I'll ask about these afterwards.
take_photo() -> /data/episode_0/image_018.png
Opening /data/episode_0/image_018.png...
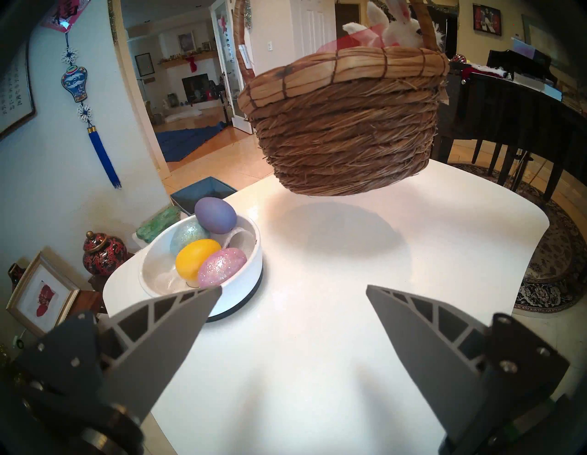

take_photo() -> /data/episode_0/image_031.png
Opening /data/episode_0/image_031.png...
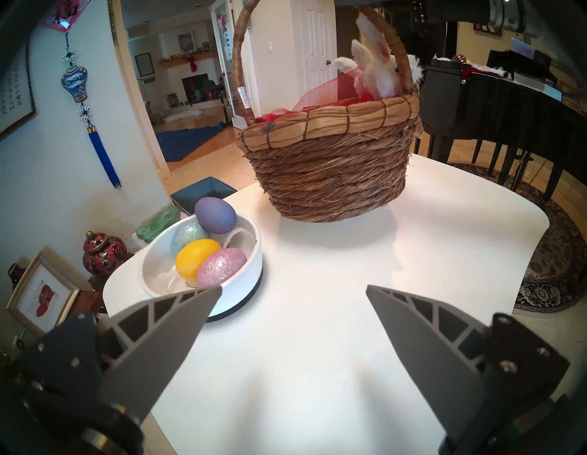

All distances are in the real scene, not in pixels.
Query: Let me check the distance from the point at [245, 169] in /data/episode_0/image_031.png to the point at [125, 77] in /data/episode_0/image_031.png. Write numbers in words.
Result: one hundred fifty-four centimetres
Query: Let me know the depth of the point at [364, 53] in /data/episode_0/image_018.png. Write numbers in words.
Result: fourteen centimetres
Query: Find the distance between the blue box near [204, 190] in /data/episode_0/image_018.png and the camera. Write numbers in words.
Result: one hundred fifty-nine centimetres
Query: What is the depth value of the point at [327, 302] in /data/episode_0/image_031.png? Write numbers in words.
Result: twenty-four centimetres
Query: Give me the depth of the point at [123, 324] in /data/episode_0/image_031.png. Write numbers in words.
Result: six centimetres
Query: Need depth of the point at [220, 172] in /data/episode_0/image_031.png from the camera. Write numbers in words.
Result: two hundred forty-six centimetres
